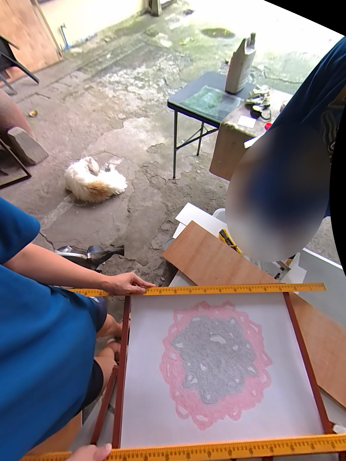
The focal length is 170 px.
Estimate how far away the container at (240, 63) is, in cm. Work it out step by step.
Opposite edges: (251, 32), (234, 94)
Actual span: about 43.6 cm
Span in pixels = sqrt((251 - 234)^2 + (94 - 32)^2) = 64 px
Distance = focal length * actual span / span in pixels = 170 * 43.6 / 64 = 115.8 cm
